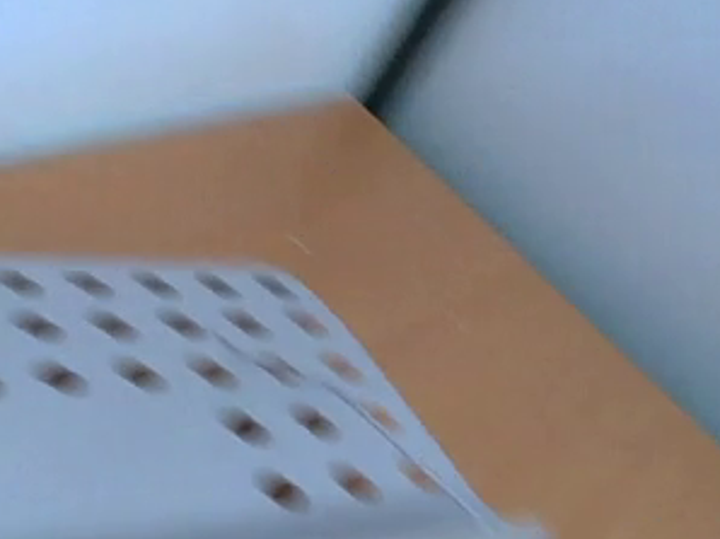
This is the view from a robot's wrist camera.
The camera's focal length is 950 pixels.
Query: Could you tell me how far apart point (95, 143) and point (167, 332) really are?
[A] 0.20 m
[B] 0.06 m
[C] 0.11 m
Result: [A] 0.20 m
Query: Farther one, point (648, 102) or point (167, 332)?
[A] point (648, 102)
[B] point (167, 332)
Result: [A] point (648, 102)
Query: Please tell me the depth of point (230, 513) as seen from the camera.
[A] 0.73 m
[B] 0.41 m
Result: [B] 0.41 m
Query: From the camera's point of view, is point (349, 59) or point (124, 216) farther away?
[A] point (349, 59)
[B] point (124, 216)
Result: [A] point (349, 59)
